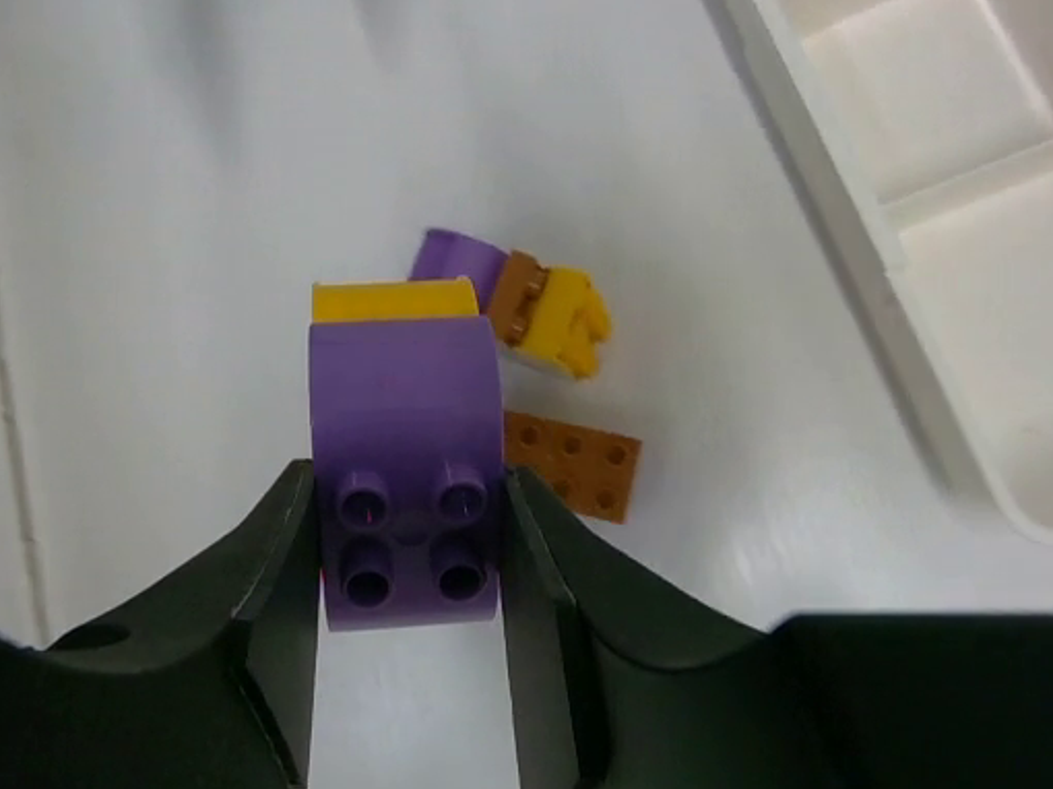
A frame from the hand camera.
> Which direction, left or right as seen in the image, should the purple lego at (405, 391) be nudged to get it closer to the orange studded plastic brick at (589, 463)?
Right
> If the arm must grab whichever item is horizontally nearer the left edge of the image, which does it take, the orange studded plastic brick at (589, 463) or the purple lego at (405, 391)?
The purple lego
